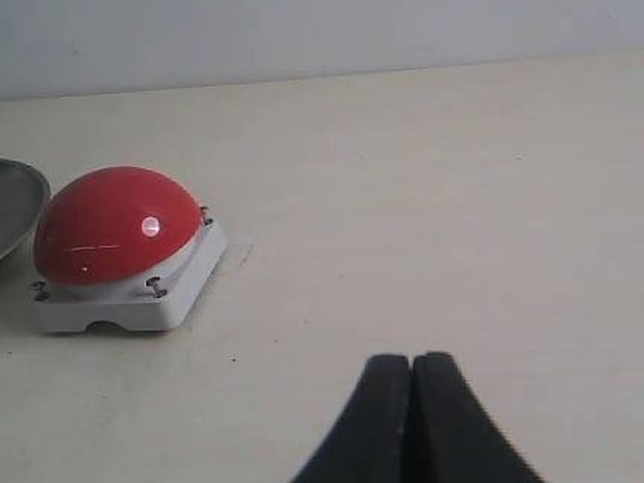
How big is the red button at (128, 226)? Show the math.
Real span ≈ 9.2 cm
Edge pixels: (128, 166), (130, 330)
Apparent span = √((130 − 128)² + (330 − 166)²) = 164 px
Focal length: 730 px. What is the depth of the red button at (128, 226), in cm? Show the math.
Distance = focal length × real span ÷ apparent span = 730 × 9.2 ÷ 164 = 41.0 cm
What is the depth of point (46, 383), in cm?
38.5
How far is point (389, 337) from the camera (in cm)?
38.5
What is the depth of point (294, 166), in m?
0.55
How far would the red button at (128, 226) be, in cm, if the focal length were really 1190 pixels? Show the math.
Distance = focal length × real span ÷ apparent span = 1190 × 9.2 ÷ 164 = 66.8 cm
